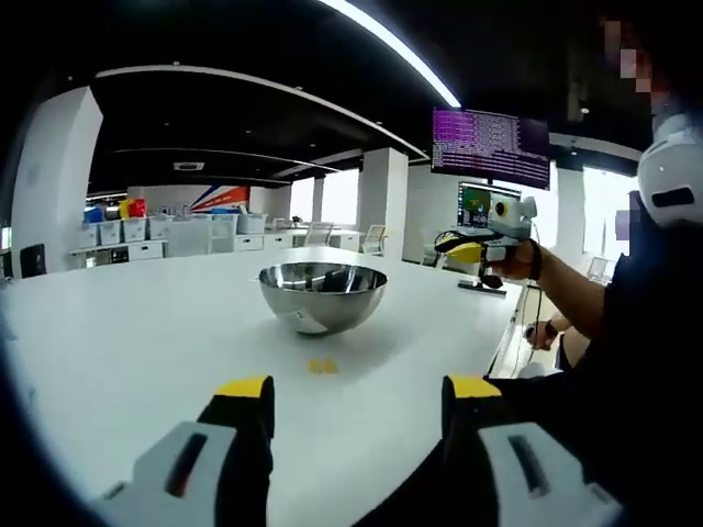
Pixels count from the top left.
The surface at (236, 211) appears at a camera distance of 2405 mm.
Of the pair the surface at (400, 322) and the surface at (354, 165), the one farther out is the surface at (354, 165).
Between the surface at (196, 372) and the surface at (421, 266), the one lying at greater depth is the surface at (421, 266).
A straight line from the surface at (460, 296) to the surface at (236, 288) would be 588 mm long.
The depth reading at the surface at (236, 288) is 528 mm.
